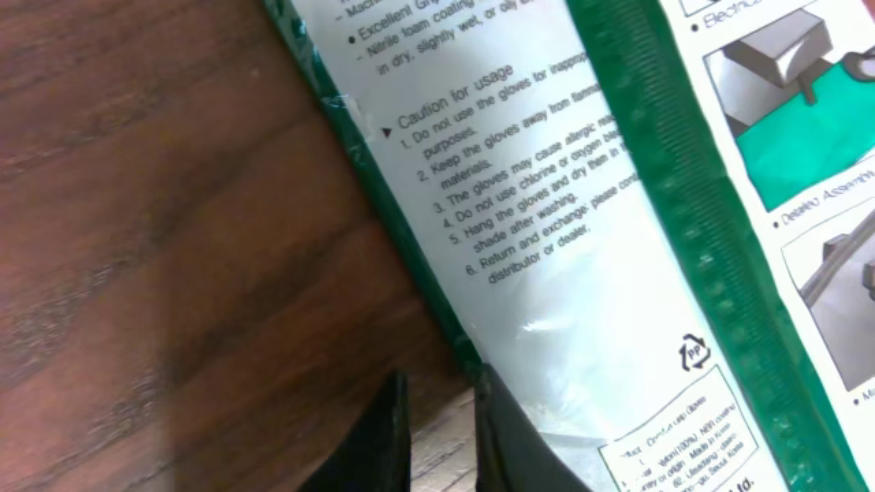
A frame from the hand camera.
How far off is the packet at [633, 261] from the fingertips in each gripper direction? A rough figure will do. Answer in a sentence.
It's 5 centimetres right, 2 centimetres up and 2 centimetres forward.

